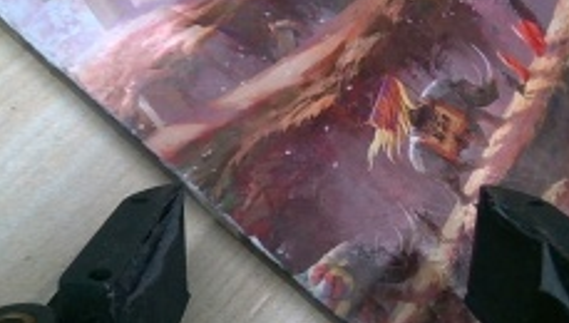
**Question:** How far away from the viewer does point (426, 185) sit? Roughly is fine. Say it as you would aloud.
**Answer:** Five inches

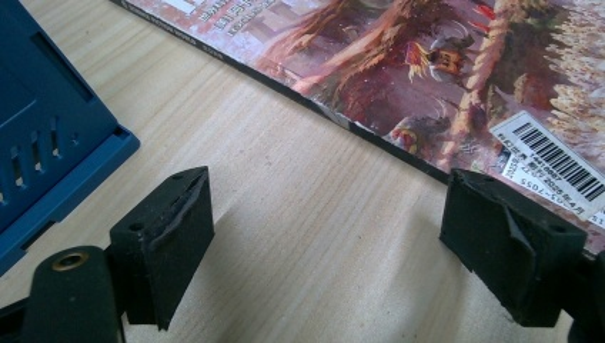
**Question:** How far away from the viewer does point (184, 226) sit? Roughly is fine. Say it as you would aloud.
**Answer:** Three inches

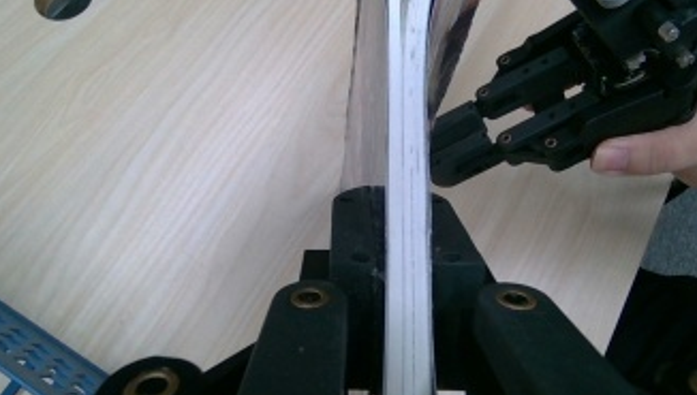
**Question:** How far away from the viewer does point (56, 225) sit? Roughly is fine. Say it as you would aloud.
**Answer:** Thirteen inches

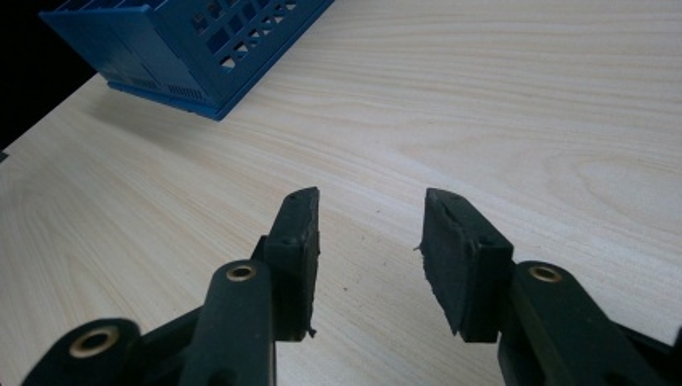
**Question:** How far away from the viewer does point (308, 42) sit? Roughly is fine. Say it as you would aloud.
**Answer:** Thirteen inches

